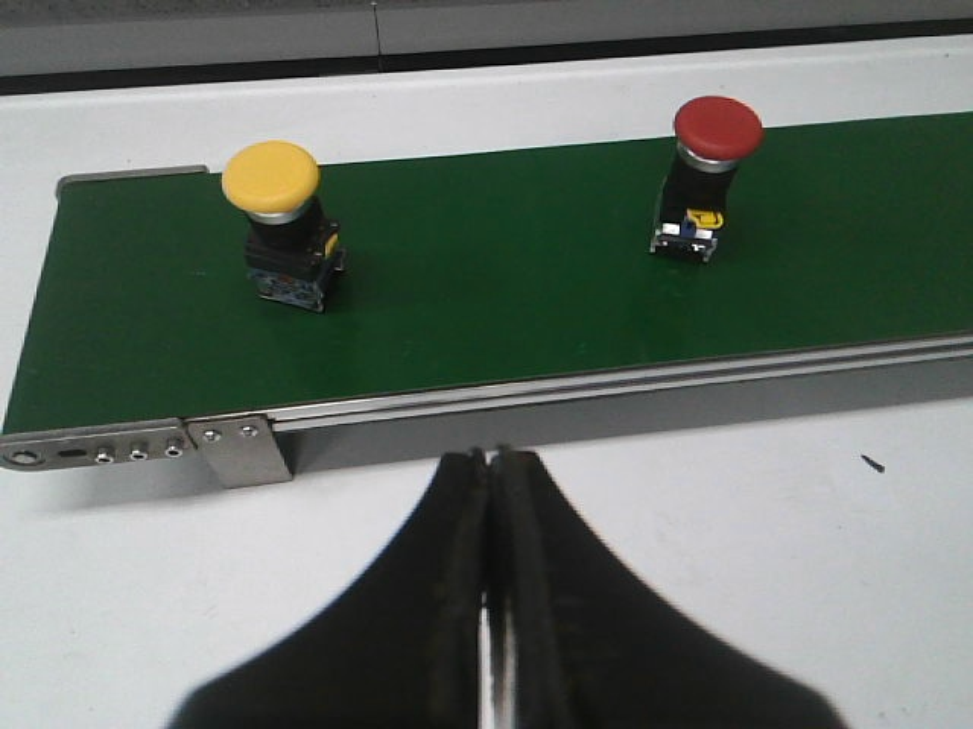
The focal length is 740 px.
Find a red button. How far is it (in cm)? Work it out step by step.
Position in the image: (721, 129)
Edge pixels: (675, 128), (762, 128)
Span in the image = 762 − 675 = 87 px
True span ≈ 3.7 cm
Distance = focal length × true span / span in the image = 740 × 3.7 / 87 = 31.5 cm
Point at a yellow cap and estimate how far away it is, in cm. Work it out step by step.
Position in the image: (271, 175)
Edge pixels: (222, 176), (318, 176)
Span in the image = 318 − 222 = 96 px
True span ≈ 3.7 cm
Distance = focal length × true span / span in the image = 740 × 3.7 / 96 = 28.5 cm
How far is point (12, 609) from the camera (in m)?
0.340
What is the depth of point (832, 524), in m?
0.372
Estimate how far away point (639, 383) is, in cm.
34.6
